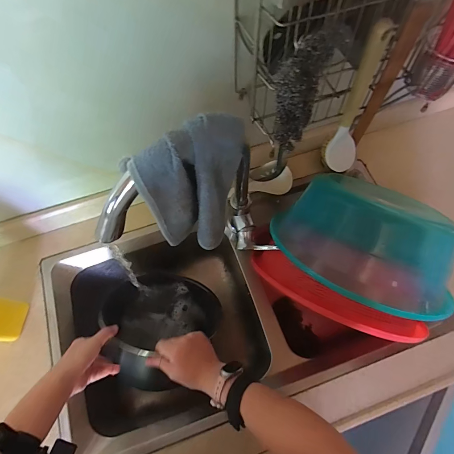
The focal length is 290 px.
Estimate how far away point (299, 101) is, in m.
0.318
